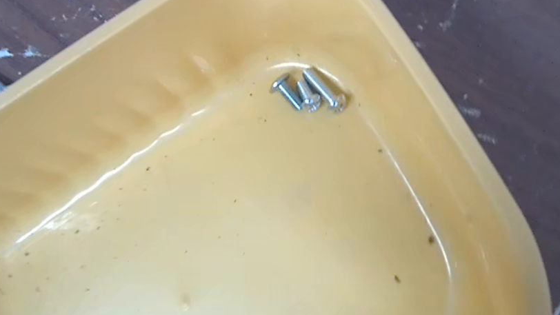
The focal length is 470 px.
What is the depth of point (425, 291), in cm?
18.7
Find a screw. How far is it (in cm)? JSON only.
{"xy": [313, 75], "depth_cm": 20.9}
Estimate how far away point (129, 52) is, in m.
0.166
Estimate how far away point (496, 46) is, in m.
0.202
